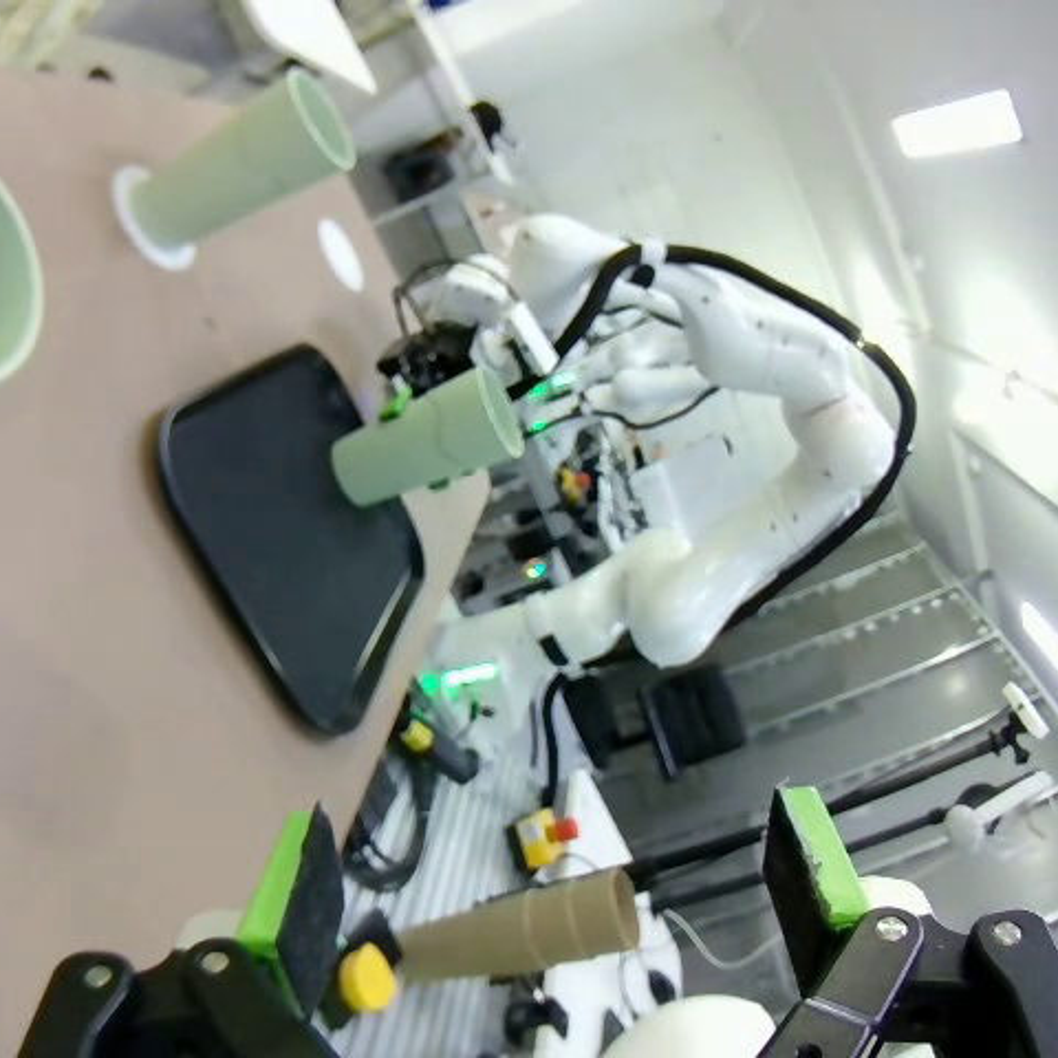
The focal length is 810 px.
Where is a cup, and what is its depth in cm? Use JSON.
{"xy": [461, 428], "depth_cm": 68.9}
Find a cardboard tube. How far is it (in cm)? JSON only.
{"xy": [530, 931], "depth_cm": 72.8}
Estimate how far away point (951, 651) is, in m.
3.425
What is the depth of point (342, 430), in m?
0.770
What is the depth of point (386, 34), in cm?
335.5
